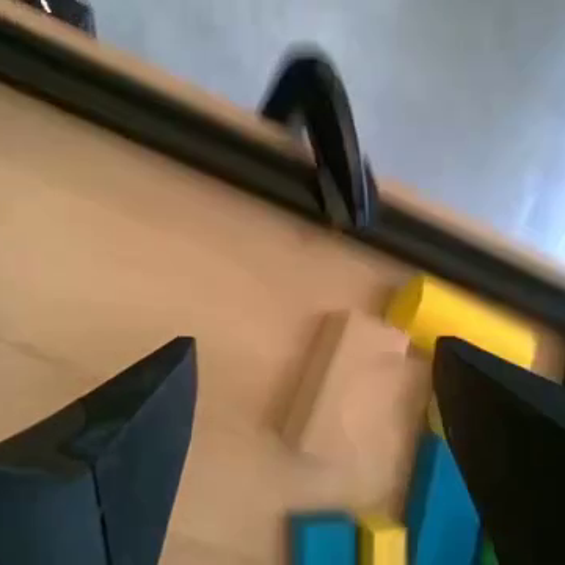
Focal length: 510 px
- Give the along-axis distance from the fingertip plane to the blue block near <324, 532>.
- About 3 in.
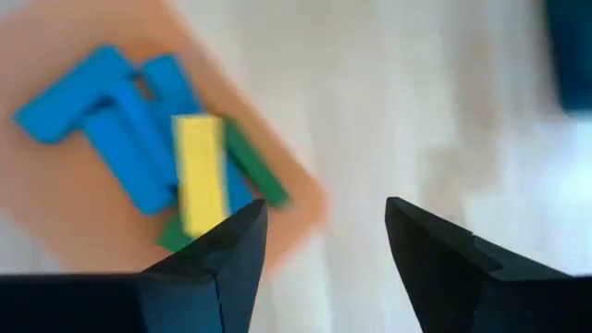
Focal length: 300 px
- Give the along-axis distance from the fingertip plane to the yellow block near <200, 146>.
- About 3 in.
